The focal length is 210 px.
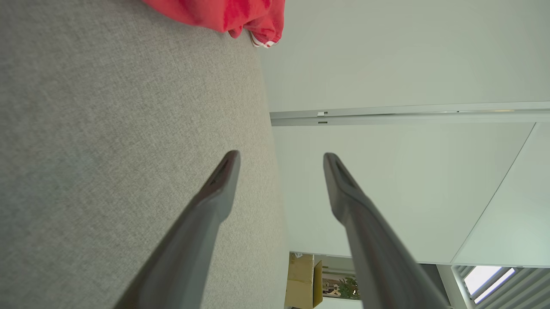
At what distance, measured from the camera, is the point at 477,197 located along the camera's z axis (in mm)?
794

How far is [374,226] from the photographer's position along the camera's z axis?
2.70 inches

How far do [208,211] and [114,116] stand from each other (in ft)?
0.27

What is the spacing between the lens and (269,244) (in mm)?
393

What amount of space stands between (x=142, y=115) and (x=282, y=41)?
1.772 feet

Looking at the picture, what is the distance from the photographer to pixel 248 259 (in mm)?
293

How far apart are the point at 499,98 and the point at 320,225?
860mm

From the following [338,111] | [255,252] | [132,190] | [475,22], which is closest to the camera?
[132,190]

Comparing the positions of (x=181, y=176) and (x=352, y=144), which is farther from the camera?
(x=352, y=144)

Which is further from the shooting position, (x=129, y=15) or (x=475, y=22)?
(x=475, y=22)

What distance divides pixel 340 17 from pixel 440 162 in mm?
633

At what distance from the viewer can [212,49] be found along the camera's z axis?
196 millimetres

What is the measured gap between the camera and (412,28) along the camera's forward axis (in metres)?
0.49

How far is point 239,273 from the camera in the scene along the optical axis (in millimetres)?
263

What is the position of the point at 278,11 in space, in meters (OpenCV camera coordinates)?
(0.005, -0.179, 0.267)

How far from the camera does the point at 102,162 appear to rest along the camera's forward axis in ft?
0.35

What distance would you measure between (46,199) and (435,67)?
0.75 metres

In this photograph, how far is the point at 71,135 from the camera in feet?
0.30

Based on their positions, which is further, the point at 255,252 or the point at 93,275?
the point at 255,252

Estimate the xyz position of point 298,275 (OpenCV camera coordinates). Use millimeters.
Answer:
(142, 728, 1186)

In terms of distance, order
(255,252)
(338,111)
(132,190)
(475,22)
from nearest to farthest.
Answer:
(132,190)
(255,252)
(475,22)
(338,111)

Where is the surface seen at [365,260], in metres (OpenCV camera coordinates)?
(0.029, 0.035, 0.065)

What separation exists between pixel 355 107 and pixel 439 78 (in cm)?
23.8
